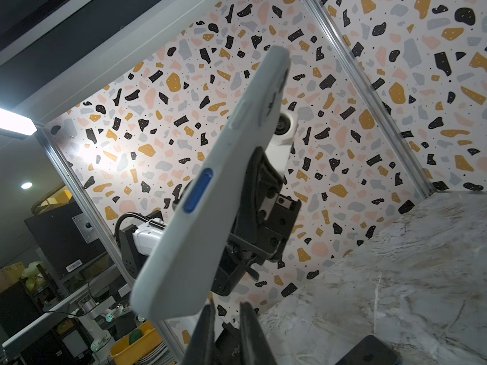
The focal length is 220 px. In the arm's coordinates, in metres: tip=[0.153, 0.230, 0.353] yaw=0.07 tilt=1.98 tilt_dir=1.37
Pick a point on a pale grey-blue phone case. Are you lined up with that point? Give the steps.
Pale grey-blue phone case: pixel (213, 184)
Spot straight below the gripper: (224, 314)
Offset right in the picture ≈ 0.022 m, ignoring height (the point only appears left of the landing spot because of the viewpoint)
Offset up in the picture ≈ 0.001 m
Picture right, in the arm's axes = (cos(yaw), sin(yaw)) = (cos(0.07), sin(0.07)) = (0.998, 0.070)
Picture up, in the arm's axes = (-sin(yaw), cos(yaw)) = (-0.070, 0.998)
Move = offset right * picture right + offset up * picture up = 0.022 * (0.998, 0.070) + 0.001 * (-0.070, 0.998) = (0.022, 0.003) m
New position = tip + move = (0.153, 0.230) + (0.022, 0.003) = (0.175, 0.233) m
Length of the move = sqrt(0.022^2 + 0.003^2) = 0.022 m
Lined up (within 0.02 m)? 0.022 >= 0.02, so no
